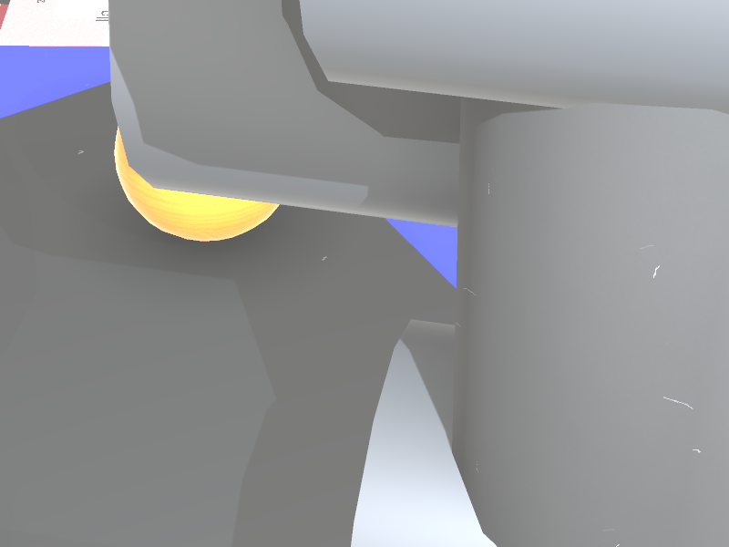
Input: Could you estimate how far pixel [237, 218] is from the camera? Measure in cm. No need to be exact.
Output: 73 cm
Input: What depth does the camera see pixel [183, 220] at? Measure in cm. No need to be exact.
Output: 73 cm
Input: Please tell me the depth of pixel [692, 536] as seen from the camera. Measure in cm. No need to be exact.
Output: 34 cm
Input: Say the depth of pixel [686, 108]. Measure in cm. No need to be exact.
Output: 26 cm
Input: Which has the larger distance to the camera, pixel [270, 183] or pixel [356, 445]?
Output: Pixel [356, 445]
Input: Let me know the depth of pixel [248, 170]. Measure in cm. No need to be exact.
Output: 41 cm
